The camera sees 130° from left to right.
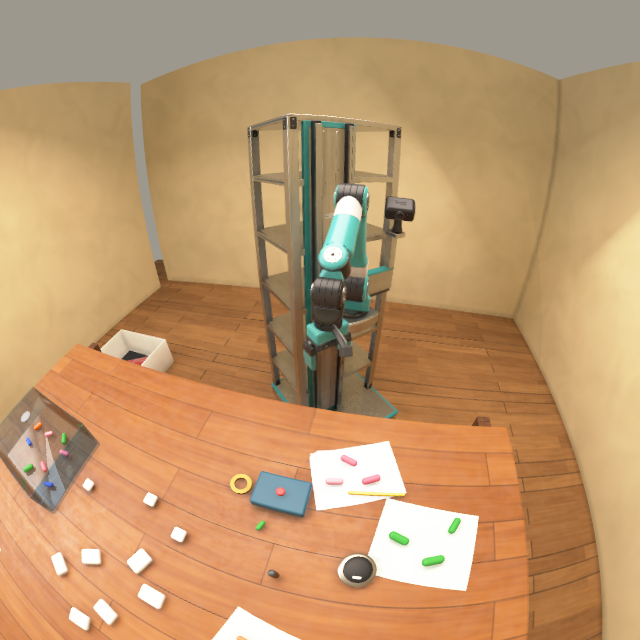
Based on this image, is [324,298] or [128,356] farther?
[128,356]

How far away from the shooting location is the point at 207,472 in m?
0.755

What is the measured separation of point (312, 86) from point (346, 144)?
6.034 ft

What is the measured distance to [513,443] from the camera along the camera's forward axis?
1.482 metres

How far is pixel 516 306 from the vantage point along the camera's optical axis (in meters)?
2.657

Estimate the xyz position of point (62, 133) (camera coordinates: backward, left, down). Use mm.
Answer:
(-1379, 2346, -1699)

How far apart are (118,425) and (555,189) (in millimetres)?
3554

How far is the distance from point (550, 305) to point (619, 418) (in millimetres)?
1307

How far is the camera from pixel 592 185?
49.56 inches

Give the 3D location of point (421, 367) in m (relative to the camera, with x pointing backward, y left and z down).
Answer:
(-2.157, -0.819, 0.383)

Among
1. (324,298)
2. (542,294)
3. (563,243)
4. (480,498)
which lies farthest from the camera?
(542,294)

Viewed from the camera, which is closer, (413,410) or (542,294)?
(413,410)

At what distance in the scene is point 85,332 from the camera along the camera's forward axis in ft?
7.248

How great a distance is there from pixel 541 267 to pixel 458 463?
8.003 feet

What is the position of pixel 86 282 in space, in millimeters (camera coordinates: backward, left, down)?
(-2159, 2368, -380)

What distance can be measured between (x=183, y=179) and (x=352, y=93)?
2029 mm

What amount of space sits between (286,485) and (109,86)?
3.721 metres

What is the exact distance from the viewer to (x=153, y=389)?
3.383ft

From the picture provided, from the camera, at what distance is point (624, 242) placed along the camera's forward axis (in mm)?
1008

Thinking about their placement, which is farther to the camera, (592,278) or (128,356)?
(128,356)

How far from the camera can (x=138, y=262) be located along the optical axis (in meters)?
2.883

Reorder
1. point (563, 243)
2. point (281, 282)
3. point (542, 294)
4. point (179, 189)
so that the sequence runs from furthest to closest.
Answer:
point (179, 189), point (542, 294), point (563, 243), point (281, 282)

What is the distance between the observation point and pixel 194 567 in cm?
49.4
